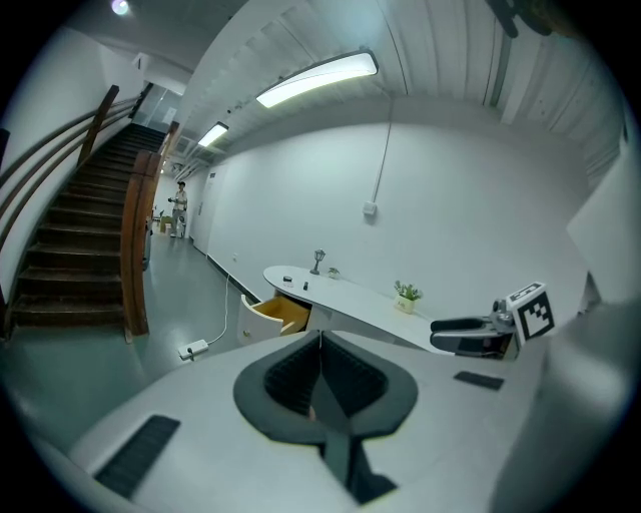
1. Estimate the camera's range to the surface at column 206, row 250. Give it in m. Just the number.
2.84
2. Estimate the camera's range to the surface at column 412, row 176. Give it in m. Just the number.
0.96
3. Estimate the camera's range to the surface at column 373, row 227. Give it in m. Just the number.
1.11
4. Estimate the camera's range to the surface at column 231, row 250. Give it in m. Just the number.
2.22
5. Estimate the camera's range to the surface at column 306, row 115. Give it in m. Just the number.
1.56
